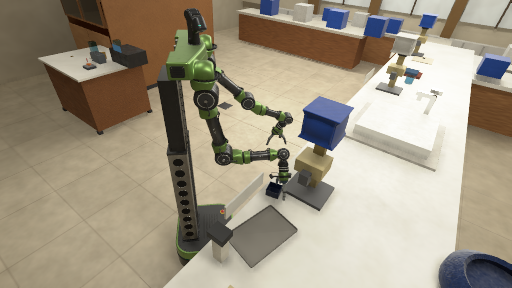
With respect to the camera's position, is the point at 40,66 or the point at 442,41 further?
the point at 442,41

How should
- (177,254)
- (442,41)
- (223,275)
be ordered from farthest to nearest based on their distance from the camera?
(442,41)
(177,254)
(223,275)

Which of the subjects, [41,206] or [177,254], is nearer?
[177,254]

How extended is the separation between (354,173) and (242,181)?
1.413m

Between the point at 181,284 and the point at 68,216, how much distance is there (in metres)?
1.933

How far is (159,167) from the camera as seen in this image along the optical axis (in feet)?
10.248

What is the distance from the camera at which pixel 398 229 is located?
5.112ft

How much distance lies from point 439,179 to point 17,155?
4462 millimetres

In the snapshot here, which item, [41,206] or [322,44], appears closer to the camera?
[41,206]

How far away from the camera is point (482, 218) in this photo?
2764 mm

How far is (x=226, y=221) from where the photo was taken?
2.253 m

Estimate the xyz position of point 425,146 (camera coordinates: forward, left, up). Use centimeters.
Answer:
(206.7, -135.6, -2.0)

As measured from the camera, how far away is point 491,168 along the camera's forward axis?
345.9 cm

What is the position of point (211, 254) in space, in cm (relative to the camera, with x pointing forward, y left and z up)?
(136.6, 23.5, -58.4)

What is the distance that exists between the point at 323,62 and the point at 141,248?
5.851 meters

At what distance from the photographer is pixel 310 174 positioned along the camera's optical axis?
1.524 m

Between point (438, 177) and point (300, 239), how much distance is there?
1.264 m

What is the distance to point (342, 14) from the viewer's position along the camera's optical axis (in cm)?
573.2

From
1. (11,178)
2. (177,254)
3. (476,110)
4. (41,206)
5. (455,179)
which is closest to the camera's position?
(455,179)

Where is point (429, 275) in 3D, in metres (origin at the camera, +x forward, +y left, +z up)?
(1.339, -0.899, -0.682)

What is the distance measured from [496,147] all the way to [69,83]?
6102mm

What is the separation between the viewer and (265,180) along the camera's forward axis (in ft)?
9.989

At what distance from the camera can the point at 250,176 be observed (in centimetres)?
308.5
